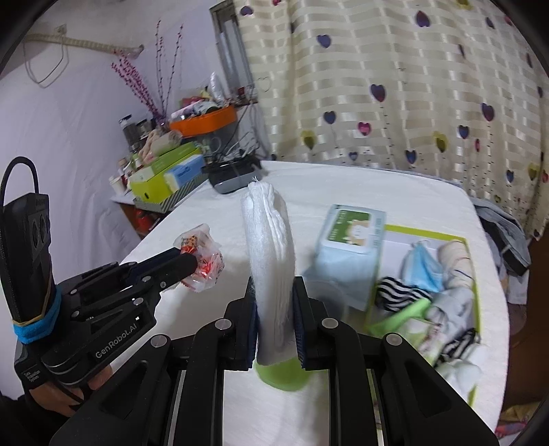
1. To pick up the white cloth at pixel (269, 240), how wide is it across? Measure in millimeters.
The white cloth at pixel (269, 240): about 22 mm.
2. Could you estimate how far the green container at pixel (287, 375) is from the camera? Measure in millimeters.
I'd say 152 mm.
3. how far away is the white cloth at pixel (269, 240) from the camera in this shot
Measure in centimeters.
10.5 cm or so.
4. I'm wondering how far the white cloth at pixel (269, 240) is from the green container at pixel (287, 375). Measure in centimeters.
Around 13.0 cm, point to point.
